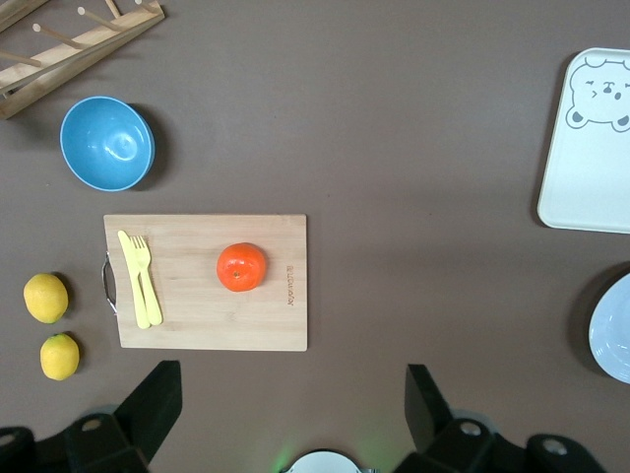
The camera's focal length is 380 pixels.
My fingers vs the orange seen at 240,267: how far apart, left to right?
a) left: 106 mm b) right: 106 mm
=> a
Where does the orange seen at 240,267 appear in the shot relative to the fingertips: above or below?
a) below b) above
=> b
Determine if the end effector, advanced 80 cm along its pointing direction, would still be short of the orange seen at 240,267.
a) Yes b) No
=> b
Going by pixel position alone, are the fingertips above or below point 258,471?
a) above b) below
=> a
